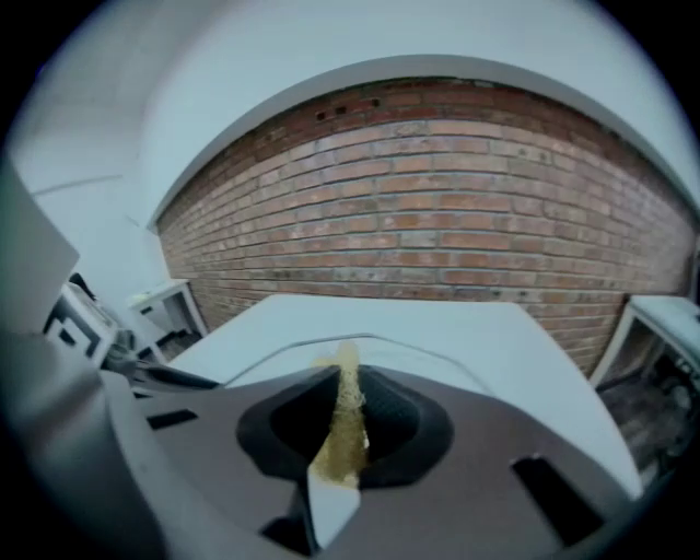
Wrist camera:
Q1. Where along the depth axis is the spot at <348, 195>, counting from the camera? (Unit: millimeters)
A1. Around 502mm.

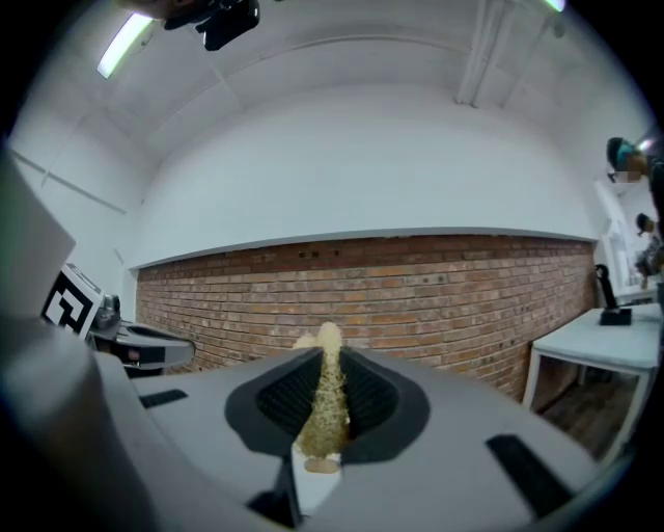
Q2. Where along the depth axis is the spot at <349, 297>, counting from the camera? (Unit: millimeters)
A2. Around 764mm.

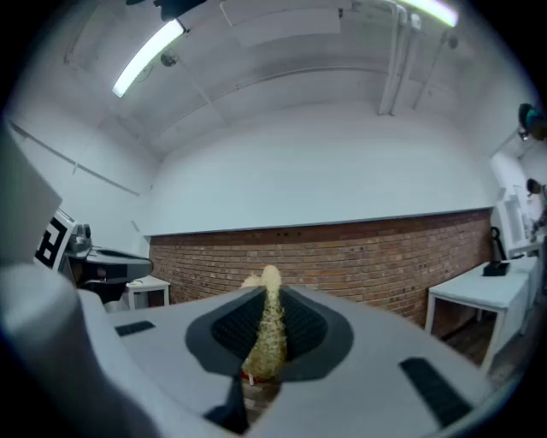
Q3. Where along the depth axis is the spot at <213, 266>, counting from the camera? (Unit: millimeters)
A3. Around 1264mm.

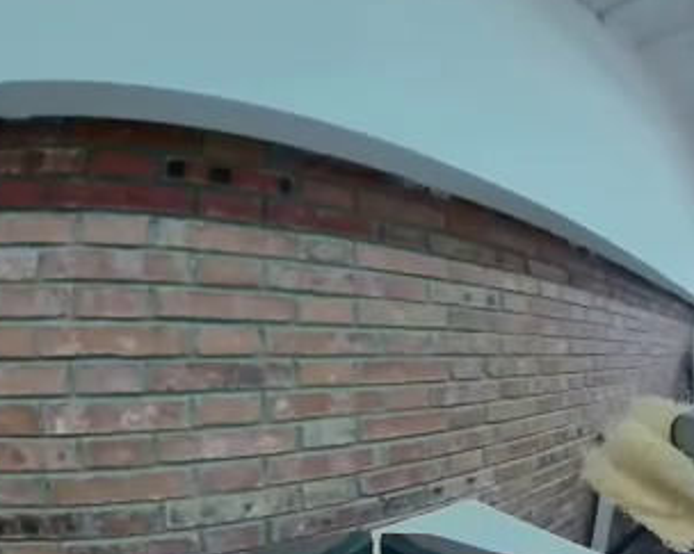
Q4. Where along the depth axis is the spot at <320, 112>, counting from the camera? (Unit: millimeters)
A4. Around 552mm.

